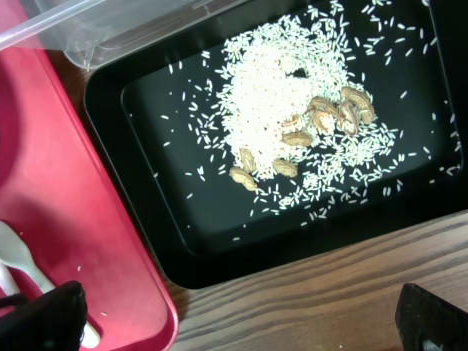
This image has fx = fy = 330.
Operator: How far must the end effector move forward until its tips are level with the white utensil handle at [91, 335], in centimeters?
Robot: 15.8 cm
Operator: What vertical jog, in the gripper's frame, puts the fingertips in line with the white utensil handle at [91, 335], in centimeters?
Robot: down by 20.8 cm
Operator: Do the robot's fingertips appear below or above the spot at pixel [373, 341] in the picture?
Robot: above
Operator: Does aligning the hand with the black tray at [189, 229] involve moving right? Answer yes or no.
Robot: no
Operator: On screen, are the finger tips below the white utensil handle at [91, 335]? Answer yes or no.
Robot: no
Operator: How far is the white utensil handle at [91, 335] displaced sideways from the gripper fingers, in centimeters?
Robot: left by 15.2 cm
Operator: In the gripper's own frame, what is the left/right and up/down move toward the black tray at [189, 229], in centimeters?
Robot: left by 4.8 cm; down by 9.2 cm
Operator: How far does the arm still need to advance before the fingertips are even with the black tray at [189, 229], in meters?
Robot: 0.176 m
